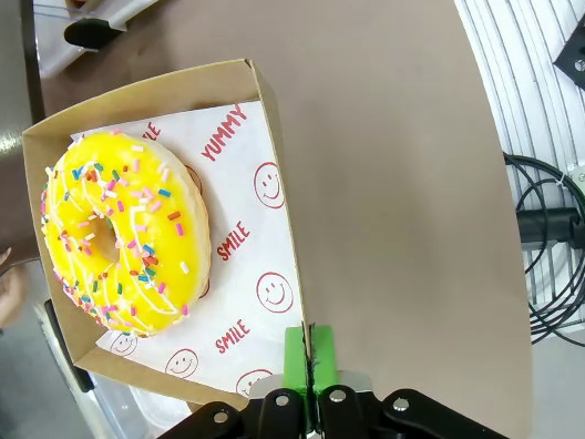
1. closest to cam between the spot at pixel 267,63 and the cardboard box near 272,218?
cardboard box near 272,218
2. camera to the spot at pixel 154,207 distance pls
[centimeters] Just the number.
14.2
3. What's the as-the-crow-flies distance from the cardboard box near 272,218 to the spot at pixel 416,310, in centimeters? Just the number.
29.4
